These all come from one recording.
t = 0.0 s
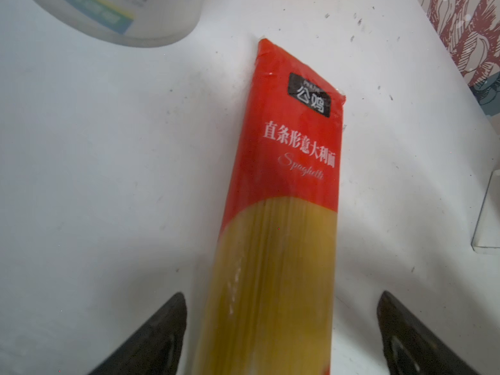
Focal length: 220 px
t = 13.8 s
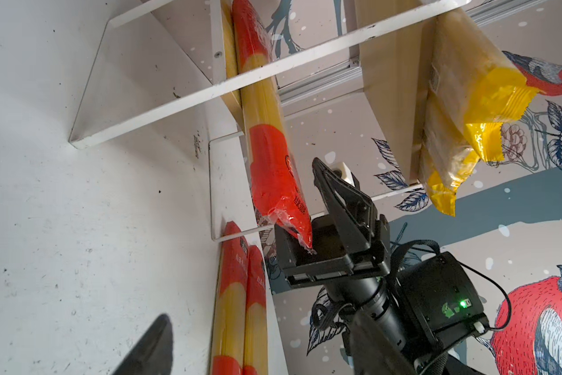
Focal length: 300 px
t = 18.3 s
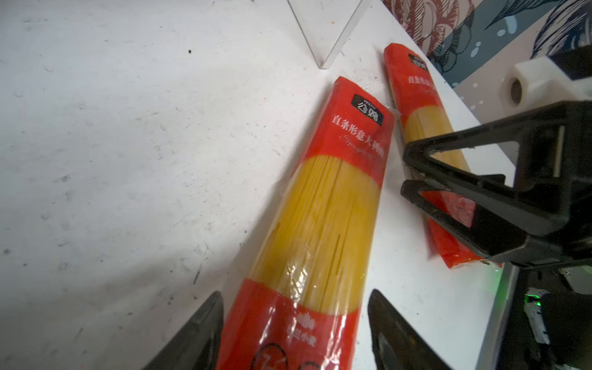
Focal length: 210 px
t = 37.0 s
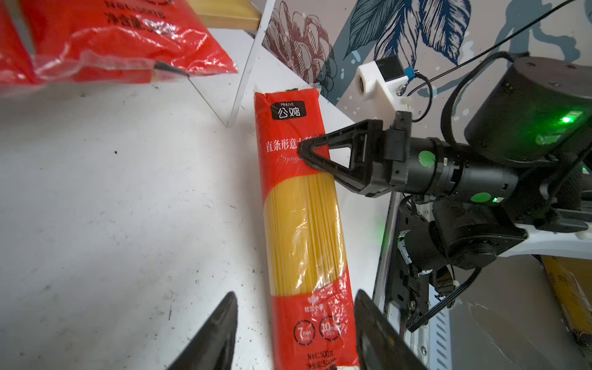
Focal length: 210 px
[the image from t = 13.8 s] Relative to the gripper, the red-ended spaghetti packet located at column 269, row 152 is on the right.
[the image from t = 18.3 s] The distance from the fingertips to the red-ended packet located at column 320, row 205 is 73 millimeters.
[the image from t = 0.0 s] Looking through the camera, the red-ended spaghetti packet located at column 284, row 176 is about 136 millimeters away.
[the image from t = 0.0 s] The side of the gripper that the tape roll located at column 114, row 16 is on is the left.
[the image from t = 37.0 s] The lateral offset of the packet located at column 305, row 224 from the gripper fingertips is 12 millimeters to the right.
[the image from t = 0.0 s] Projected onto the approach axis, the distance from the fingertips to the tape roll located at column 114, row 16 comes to 80 millimeters.
